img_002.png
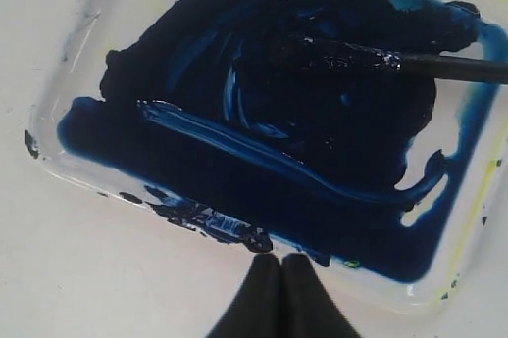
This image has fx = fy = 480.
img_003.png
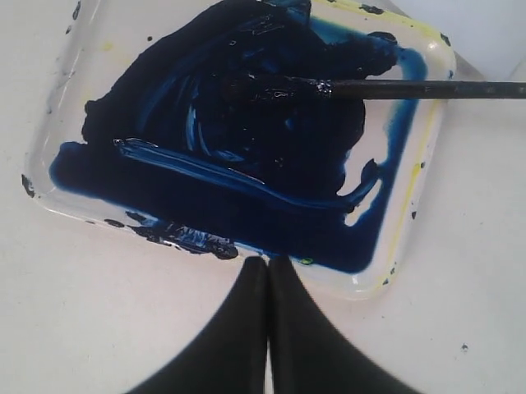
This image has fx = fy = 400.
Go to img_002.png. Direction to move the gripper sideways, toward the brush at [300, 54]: right.
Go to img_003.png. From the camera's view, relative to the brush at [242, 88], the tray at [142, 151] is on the left.
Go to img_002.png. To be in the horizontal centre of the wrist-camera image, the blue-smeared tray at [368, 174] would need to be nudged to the left.
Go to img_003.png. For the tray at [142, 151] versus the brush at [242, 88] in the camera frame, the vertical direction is down.
